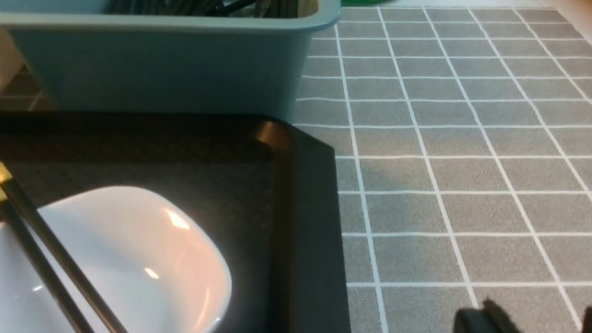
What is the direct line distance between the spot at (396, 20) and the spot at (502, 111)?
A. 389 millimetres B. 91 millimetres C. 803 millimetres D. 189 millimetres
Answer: D
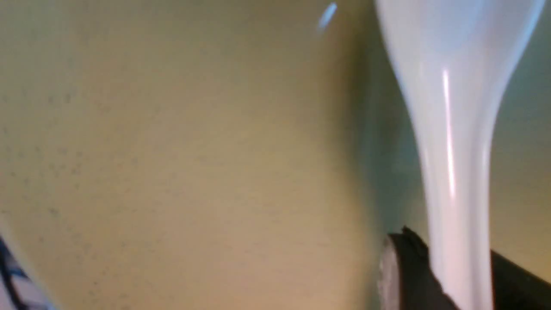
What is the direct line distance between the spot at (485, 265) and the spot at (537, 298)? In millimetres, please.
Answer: 13 millimetres
